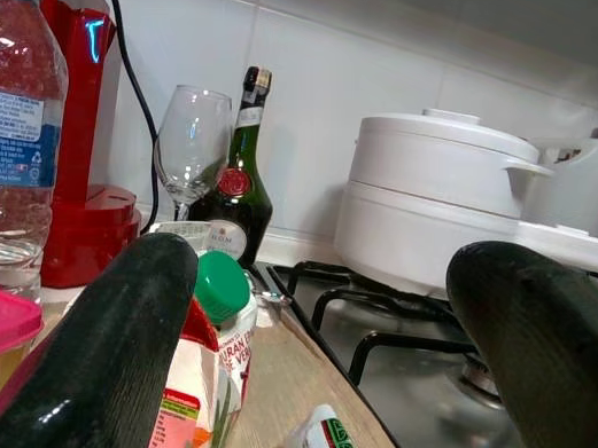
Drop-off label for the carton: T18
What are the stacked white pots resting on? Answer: The stacked white pots are on the gas stove.
What's the depth of the spot at pixel [203, 206] in this frame? Answer: 50.6 centimetres
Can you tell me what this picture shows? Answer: It shows a kitchen counter crowded with bottles, a glass, a carton and a red appliance, next to a stove with white cookware, seen between two dark gripper fingers.
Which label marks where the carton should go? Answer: Label T18
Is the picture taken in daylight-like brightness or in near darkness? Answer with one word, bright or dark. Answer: Bright
